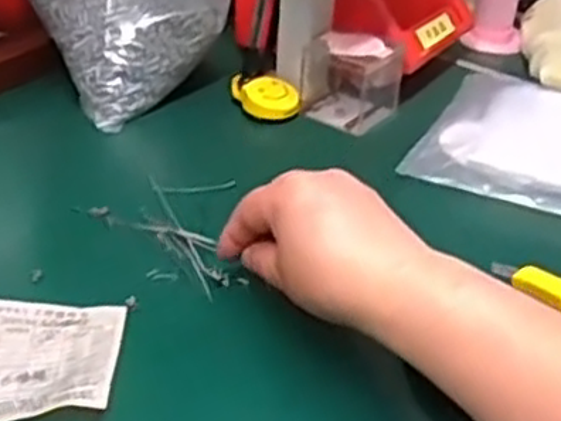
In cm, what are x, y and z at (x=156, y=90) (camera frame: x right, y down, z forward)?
(-9.3, -8.9, 67.8)

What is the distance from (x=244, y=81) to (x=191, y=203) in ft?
0.518

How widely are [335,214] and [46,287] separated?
17.3 centimetres

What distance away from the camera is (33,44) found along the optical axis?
0.705m

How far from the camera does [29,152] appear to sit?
0.637 metres

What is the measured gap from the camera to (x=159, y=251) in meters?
0.527

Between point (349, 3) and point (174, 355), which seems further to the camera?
point (349, 3)

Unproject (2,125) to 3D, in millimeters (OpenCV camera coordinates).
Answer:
(-204, -62, 662)

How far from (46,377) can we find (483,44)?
1.803 ft

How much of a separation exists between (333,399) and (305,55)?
0.318 metres

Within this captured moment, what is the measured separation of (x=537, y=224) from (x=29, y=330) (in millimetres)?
313

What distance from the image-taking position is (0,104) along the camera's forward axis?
693mm

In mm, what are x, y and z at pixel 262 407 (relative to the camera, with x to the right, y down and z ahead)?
(-9, 93, 426)

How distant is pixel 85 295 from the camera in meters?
0.493

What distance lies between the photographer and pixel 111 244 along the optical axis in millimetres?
534

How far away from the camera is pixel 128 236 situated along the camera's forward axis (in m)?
0.543

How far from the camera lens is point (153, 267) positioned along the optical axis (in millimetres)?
514

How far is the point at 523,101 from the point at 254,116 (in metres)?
0.206

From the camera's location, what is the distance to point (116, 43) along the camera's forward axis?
0.662m
